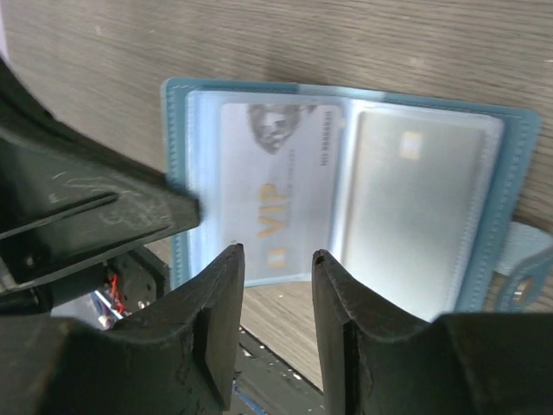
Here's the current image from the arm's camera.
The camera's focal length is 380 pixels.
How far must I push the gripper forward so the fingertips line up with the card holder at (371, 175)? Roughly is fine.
About 40mm.
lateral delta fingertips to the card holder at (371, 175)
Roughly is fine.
43mm to the right.
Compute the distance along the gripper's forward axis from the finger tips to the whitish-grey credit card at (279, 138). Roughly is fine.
About 48mm.
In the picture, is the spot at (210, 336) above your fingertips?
No.
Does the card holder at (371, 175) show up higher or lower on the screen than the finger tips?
Higher.
